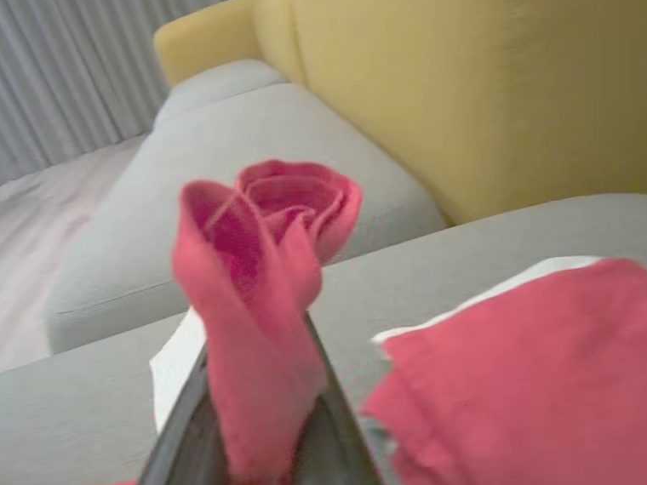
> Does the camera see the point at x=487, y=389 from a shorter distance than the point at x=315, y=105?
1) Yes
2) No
1
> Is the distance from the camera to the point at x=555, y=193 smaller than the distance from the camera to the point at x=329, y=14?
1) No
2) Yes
2
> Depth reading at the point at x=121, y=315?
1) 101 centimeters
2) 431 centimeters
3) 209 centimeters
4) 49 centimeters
4
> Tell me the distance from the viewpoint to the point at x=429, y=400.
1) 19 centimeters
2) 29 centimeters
1
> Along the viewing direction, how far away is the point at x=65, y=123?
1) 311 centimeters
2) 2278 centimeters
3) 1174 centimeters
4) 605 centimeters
1
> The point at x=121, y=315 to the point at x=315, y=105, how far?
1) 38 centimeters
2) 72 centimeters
2
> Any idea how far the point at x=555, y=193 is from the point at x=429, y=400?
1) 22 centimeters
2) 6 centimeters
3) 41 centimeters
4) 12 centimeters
3
